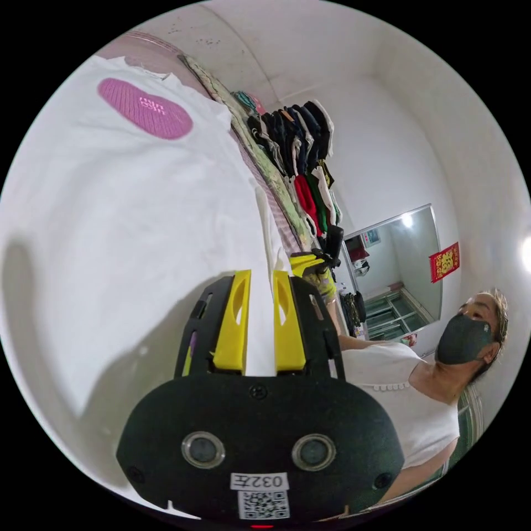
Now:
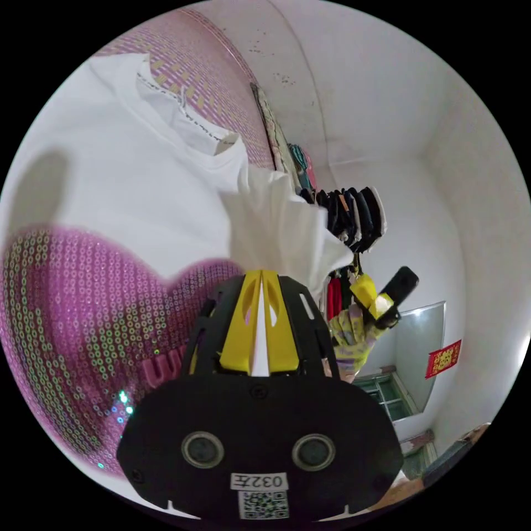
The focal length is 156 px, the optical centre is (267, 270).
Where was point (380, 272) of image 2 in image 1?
[357, 185]
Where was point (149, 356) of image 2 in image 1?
moved
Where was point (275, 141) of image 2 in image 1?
[213, 89]
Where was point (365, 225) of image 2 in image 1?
[312, 127]
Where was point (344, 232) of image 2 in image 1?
[296, 138]
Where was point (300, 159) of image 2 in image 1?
[246, 102]
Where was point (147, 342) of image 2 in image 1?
moved
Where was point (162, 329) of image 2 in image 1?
moved
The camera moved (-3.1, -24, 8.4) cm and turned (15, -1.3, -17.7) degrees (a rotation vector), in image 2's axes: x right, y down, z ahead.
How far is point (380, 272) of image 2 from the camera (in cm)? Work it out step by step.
Match in image 1: (357, 185)
Lens distortion: too large to triangulate
Depth ≈ 149.8 cm
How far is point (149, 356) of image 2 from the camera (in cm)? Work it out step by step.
Match in image 1: it moved, so can't triangulate
Depth ≈ 6.7 cm
